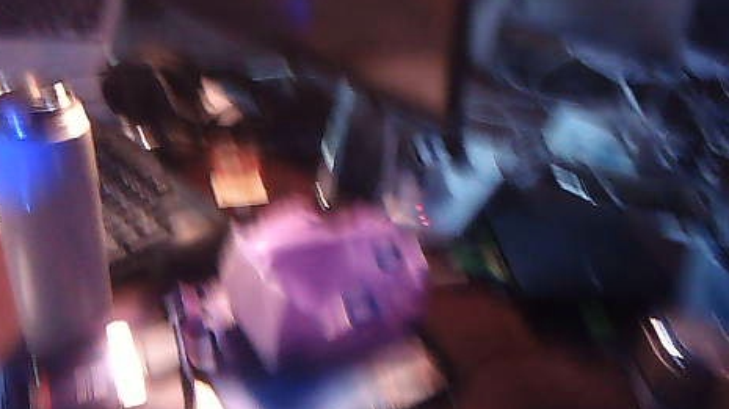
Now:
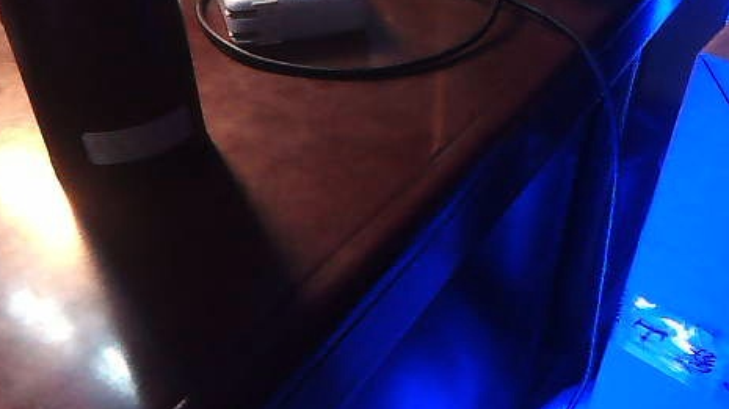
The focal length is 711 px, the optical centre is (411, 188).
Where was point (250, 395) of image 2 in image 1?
out of view
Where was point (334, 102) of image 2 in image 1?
out of view
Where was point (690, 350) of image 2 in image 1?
out of view
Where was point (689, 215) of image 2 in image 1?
out of view
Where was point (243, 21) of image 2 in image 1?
out of view
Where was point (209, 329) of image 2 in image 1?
out of view
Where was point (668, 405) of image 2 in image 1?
out of view
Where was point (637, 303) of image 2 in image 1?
out of view
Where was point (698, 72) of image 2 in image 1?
out of view
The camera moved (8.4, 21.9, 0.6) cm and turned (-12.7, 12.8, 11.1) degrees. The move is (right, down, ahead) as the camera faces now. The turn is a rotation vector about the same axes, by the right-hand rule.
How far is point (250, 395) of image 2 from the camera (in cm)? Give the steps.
In image 1: out of view, so can't triangulate
Depth by eye ≈ 22.7 cm
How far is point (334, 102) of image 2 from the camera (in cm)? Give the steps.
In image 1: out of view, so can't triangulate
Depth by eye ≈ 35.6 cm
